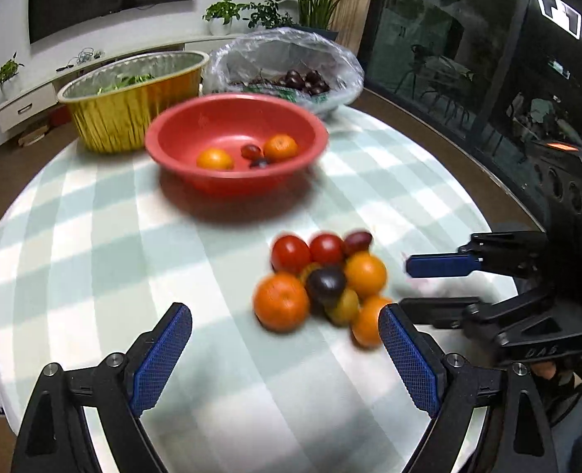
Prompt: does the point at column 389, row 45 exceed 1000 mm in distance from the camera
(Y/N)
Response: Y

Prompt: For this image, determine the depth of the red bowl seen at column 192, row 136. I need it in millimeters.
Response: About 290 mm.

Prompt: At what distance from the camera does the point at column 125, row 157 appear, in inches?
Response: The depth is 10.9 in.

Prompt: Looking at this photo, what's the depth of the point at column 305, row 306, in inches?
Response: Its depth is about 6.5 in.

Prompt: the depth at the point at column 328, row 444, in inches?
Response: It's 4.9 in away.

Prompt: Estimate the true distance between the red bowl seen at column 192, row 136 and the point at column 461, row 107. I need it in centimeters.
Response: About 243.3 cm.

